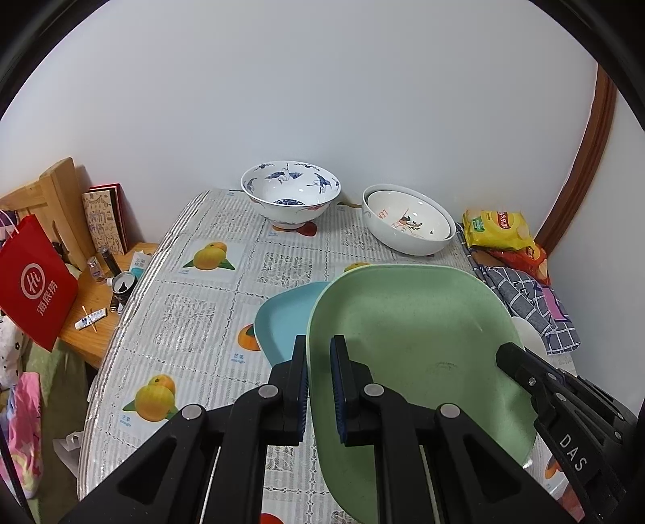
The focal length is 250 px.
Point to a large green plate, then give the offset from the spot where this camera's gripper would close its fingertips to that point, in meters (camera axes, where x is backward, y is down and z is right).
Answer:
(419, 363), offset (-0.020, 0.021, 0.068)

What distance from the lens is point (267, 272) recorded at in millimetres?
376

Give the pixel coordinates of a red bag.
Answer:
(34, 282)

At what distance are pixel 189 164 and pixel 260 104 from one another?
220 mm

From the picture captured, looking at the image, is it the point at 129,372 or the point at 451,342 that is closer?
the point at 451,342

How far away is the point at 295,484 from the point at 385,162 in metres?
0.576

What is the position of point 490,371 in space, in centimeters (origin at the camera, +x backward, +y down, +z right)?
(-13.6, 6.4, 12.1)

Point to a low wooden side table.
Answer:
(101, 298)

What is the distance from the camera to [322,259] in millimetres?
411

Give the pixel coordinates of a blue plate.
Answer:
(286, 319)

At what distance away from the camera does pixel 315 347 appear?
0.125 metres

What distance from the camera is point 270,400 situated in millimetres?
73

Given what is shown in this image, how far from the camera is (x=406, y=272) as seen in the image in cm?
15.7

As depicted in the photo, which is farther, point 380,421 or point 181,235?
point 181,235

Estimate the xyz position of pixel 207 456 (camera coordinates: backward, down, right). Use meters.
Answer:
(-0.057, 0.055, -0.035)

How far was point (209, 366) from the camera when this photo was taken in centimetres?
26.6

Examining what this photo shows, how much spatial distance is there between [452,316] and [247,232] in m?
0.371

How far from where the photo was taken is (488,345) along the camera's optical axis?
5.69 inches

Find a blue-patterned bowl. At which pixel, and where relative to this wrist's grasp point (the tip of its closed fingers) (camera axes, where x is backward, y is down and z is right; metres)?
[291, 198], offset (-0.368, -0.207, -0.057)

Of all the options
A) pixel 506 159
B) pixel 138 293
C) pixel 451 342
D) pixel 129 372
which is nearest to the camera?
pixel 451 342

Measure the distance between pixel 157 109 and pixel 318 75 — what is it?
0.366 m

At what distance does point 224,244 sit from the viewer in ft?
1.316
